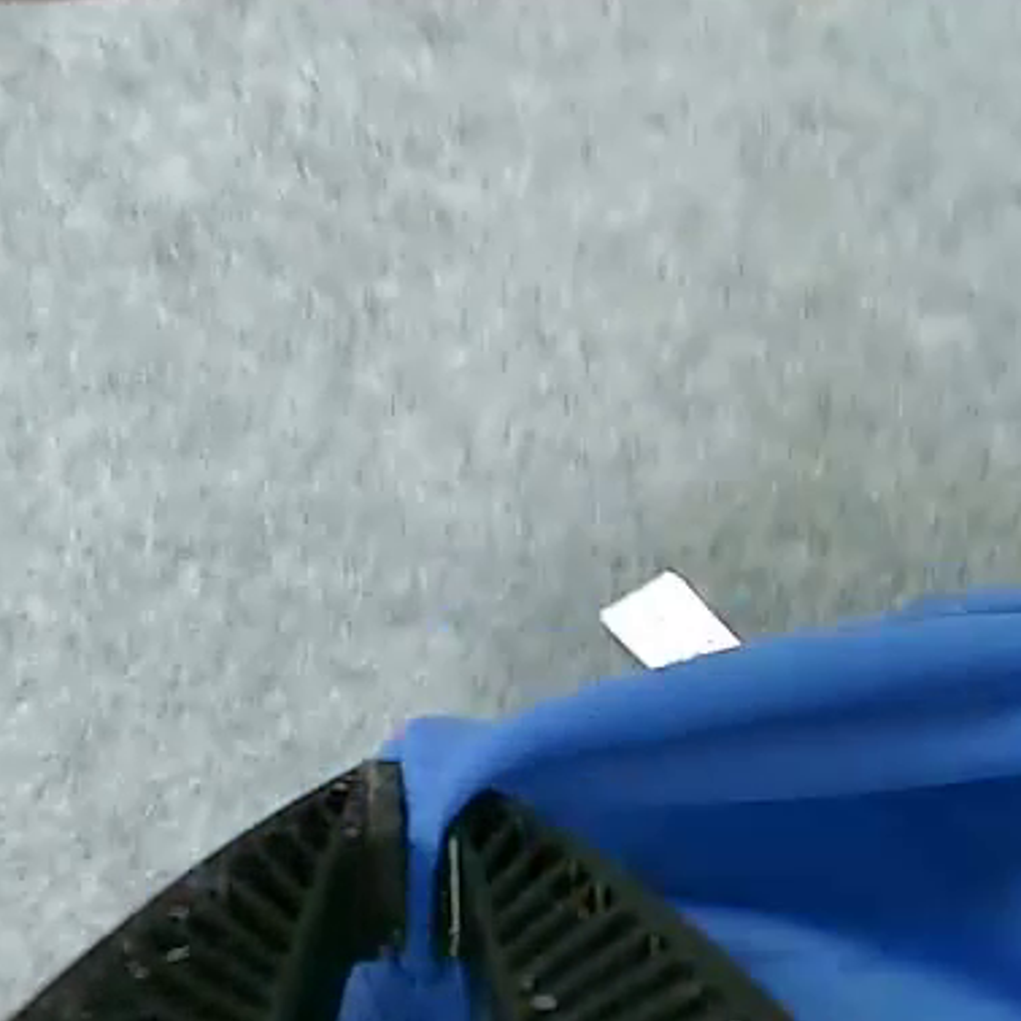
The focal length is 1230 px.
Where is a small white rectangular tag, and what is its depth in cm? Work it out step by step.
Location: (663, 622)
Edge pixels: (635, 658), (701, 599)
Size in pixels = √((701 − 635)² + (658 − 599)²) = 89 px
True size ≈ 2.1 cm
Distance = focal length × true size / size in pixels = 1230 × 2.1 / 89 = 29.0 cm
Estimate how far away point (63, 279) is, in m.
0.291
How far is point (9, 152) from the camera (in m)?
0.298
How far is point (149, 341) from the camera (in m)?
0.289
